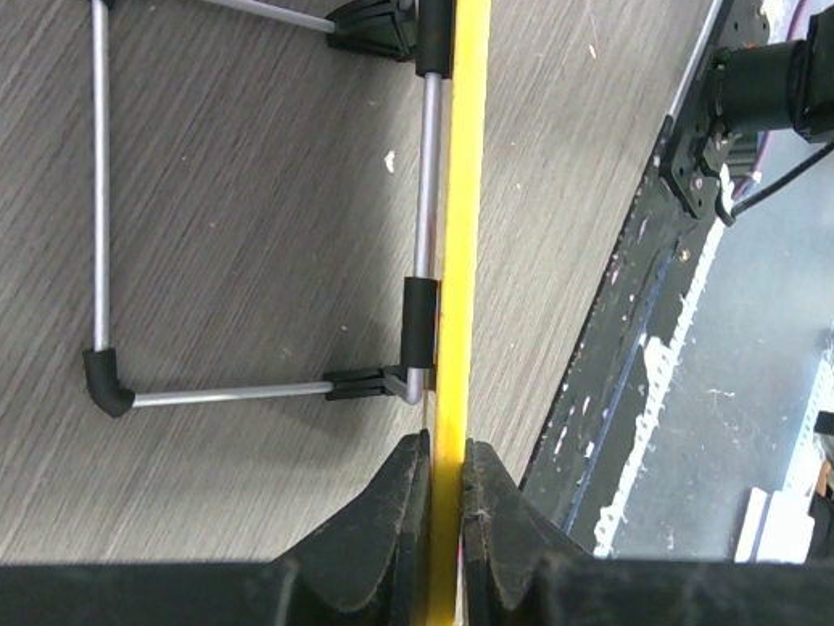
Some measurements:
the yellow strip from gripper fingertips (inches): 1.2
